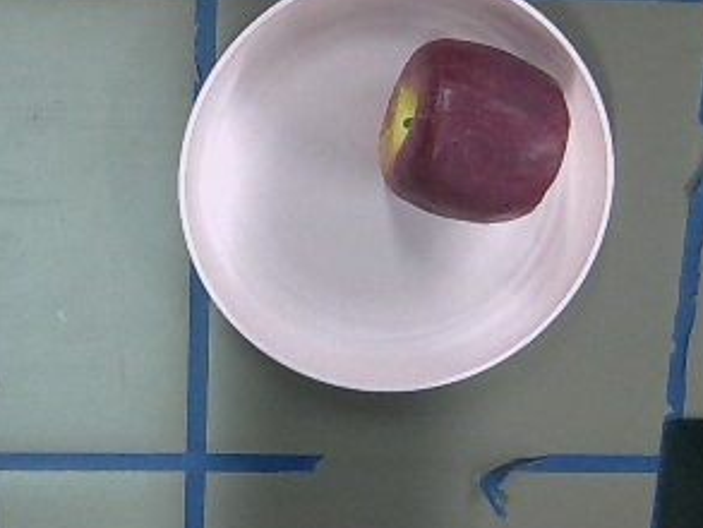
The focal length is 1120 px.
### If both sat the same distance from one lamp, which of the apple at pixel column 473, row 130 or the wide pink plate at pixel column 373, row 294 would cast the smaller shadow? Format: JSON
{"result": "the apple"}

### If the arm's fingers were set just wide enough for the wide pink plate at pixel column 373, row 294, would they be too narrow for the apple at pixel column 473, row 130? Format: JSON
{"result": "no"}

